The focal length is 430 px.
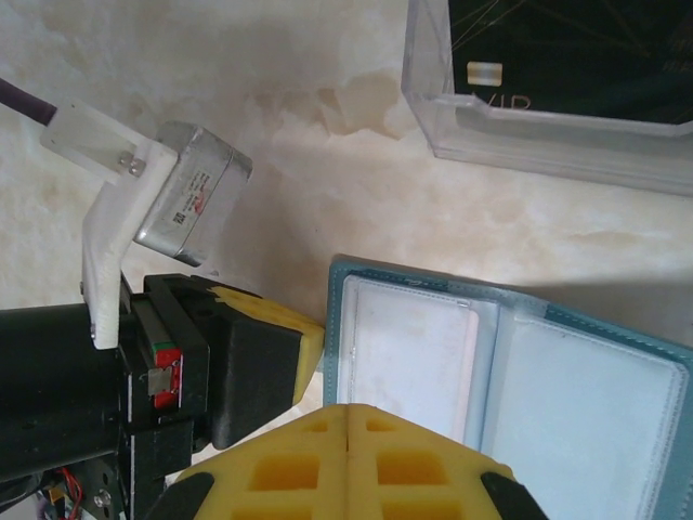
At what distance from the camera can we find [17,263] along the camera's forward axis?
0.355 meters

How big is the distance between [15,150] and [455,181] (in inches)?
13.20

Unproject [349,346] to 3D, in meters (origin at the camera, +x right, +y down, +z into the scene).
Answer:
(0.001, 0.040, 0.208)

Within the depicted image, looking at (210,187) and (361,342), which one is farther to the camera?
(361,342)

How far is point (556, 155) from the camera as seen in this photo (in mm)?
158

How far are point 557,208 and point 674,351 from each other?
6.2cm

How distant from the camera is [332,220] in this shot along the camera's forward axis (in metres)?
0.207

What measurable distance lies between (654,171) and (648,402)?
0.263ft

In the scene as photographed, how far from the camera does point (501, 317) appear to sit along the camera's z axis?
173 mm

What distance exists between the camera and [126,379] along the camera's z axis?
0.417 feet

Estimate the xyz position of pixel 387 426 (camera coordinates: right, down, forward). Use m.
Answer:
(0.008, 0.030, 0.079)

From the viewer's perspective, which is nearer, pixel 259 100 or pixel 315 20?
pixel 315 20

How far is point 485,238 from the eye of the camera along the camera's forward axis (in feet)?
0.577

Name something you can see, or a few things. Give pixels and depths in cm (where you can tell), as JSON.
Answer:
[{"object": "dark credit card", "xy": [585, 54], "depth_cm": 11.7}, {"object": "clear plastic tray", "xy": [509, 152]}]

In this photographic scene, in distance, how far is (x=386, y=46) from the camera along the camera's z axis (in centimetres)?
17.8

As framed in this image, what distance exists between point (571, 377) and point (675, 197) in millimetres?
73

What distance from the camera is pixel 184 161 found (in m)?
0.128

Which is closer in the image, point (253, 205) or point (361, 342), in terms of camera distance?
point (361, 342)
